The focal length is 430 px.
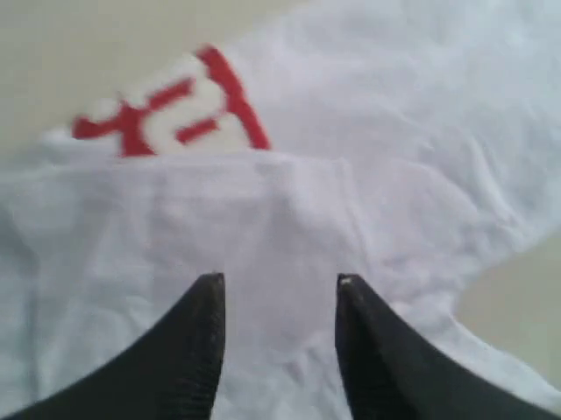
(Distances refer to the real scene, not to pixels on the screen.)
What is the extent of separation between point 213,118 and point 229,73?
31mm

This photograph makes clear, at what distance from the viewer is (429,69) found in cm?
27.4

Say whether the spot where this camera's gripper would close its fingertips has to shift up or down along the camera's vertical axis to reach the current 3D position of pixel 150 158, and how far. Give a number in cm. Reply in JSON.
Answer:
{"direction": "up", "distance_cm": 5.1}

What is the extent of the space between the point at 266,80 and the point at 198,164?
0.070m

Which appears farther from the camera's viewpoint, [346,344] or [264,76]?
[264,76]

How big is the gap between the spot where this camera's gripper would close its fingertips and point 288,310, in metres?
0.142

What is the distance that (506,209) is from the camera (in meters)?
0.279

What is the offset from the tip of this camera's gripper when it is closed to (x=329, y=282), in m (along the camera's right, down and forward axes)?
(0.029, 0.024, 0.141)

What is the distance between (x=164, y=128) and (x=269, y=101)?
6.8 cm

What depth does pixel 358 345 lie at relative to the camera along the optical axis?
94mm

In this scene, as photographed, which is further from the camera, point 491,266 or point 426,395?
point 491,266

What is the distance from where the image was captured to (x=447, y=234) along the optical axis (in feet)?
0.892

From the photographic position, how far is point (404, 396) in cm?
6.4

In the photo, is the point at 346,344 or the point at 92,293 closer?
the point at 346,344

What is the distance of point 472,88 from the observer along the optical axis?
288 mm

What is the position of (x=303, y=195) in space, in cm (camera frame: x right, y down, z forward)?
(1.5, 0.3, 26.8)

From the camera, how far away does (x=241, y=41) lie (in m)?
0.282

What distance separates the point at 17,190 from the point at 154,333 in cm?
21.2

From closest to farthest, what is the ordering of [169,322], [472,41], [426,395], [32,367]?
[426,395] → [169,322] → [32,367] → [472,41]

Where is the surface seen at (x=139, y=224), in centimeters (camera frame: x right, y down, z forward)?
(-8.2, 2.0, 25.6)

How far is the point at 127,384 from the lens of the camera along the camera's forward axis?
0.067m

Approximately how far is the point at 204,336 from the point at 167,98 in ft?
0.677

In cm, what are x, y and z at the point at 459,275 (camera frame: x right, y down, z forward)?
(11.2, 5.2, 26.9)

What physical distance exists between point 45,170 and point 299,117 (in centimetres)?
15.6

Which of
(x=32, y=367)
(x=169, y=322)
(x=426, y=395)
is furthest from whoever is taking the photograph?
(x=32, y=367)

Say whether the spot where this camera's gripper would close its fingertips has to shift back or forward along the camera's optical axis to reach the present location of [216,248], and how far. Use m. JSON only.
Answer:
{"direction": "forward", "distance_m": 0.138}

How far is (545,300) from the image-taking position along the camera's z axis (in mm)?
273
